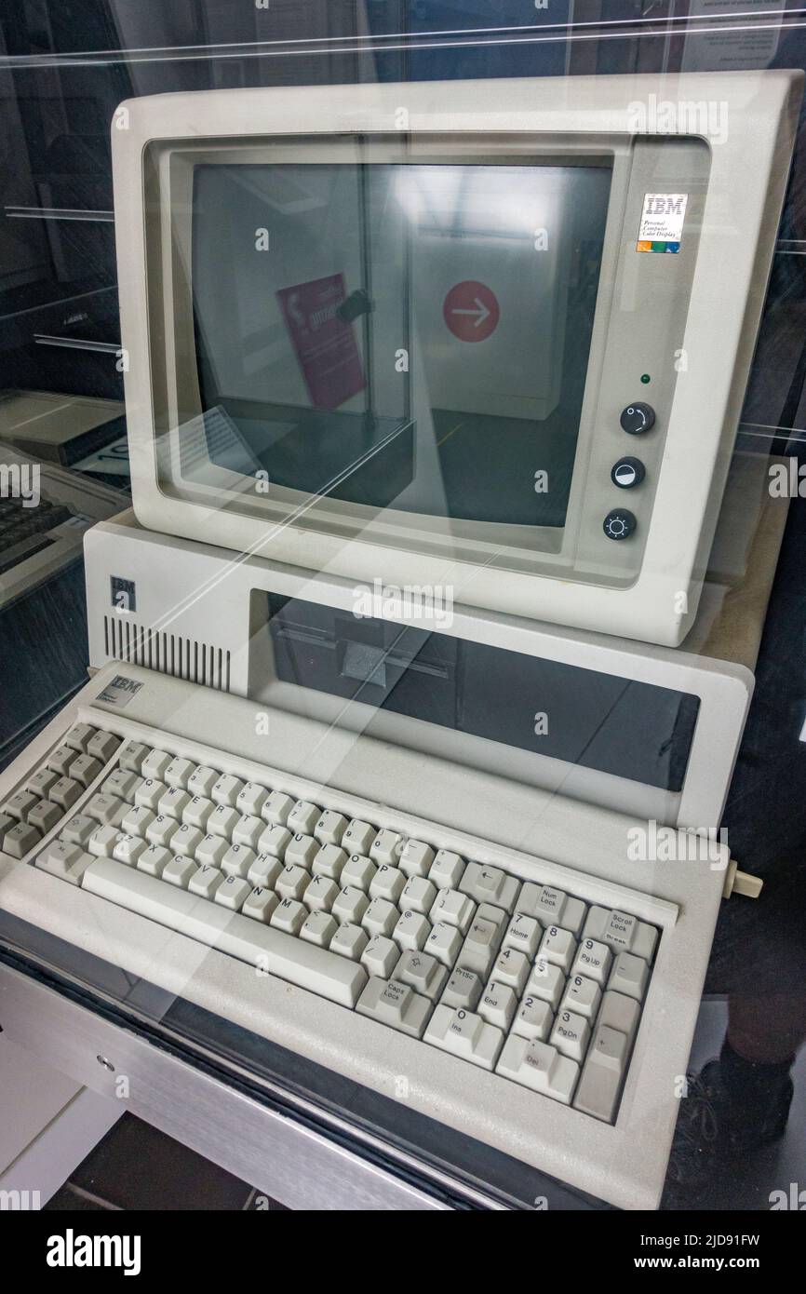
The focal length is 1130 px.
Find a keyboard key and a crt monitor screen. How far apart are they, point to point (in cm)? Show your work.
Keyboard key: at (231, 931), depth ≈ 64.3 cm
Crt monitor screen: at (398, 329), depth ≈ 66.9 cm
Gap in the image plane ≈ 36.2 cm
Depth gap = 66.9 - 64.3 = 2.6 cm
Total distance = sqrt(gap in the image plane^2 + depth gap^2) = sqrt(36.2^2 + 2.6^2) = 36.3 cm
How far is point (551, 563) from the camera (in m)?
0.662
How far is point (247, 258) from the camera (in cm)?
70.0
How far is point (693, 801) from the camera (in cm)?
65.7
